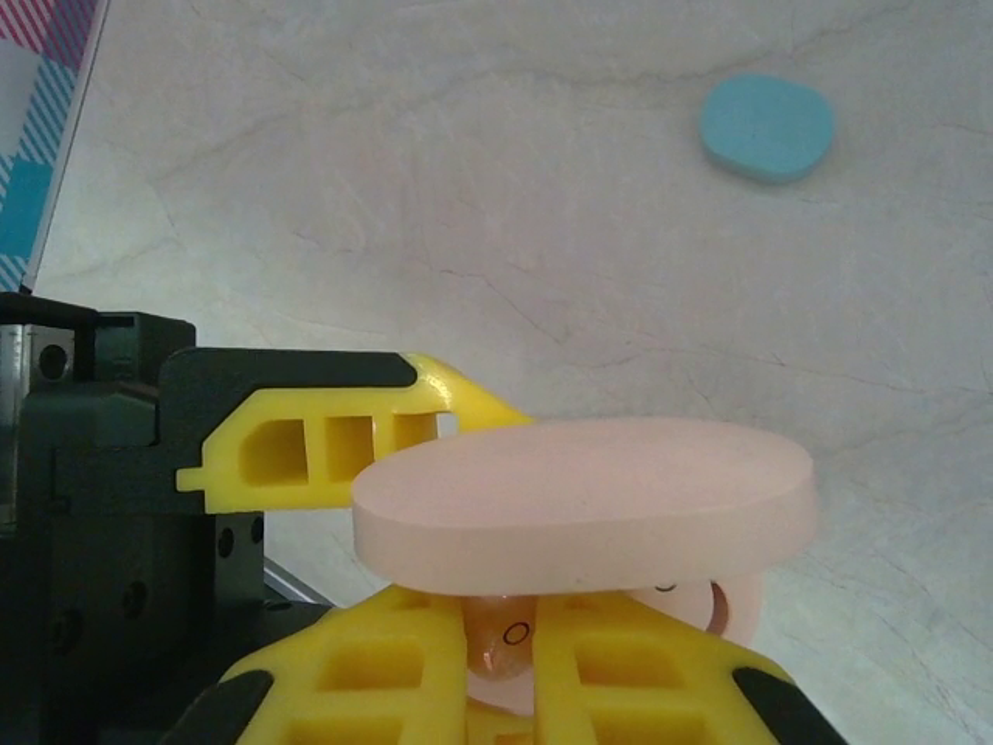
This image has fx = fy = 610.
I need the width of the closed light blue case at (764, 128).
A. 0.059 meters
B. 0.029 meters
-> A
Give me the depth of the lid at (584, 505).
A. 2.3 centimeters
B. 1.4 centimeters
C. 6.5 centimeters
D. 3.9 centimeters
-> C
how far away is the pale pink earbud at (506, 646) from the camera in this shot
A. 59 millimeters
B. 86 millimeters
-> B
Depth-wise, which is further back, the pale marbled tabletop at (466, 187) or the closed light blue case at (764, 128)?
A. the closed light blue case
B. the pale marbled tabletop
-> B
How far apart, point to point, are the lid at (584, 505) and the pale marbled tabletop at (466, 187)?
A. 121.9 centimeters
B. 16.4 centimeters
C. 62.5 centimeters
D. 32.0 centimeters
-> D
